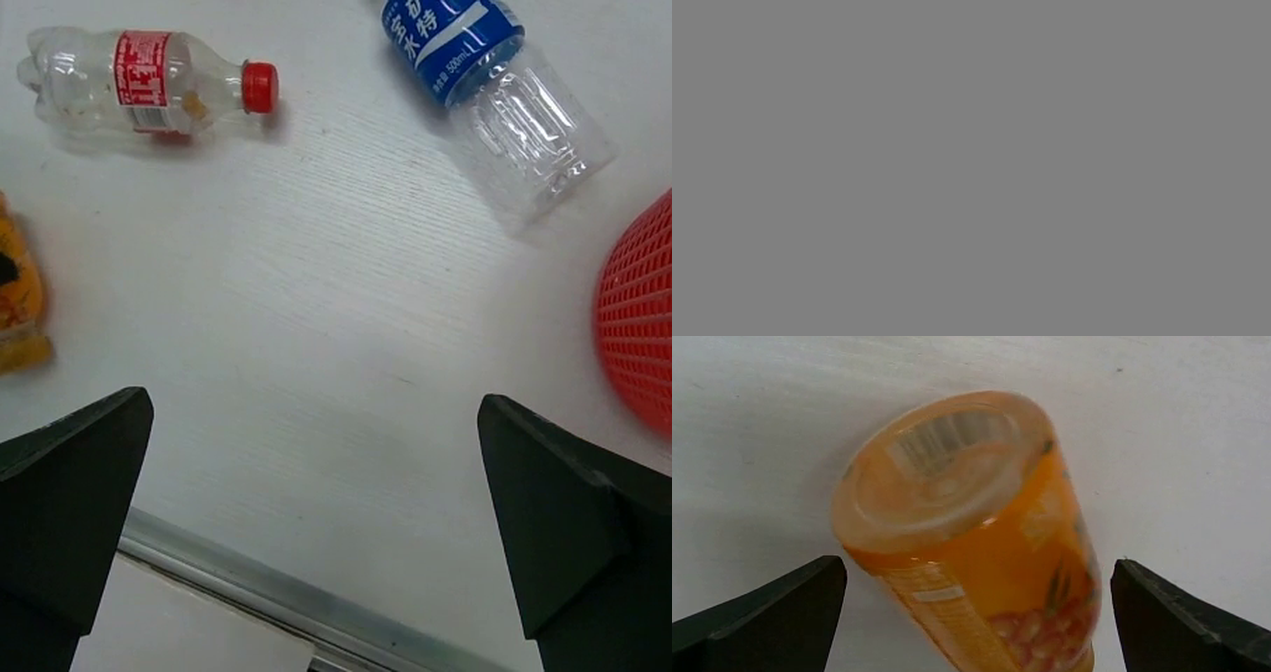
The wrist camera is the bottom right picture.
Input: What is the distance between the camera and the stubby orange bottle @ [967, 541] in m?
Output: approx. 0.117 metres
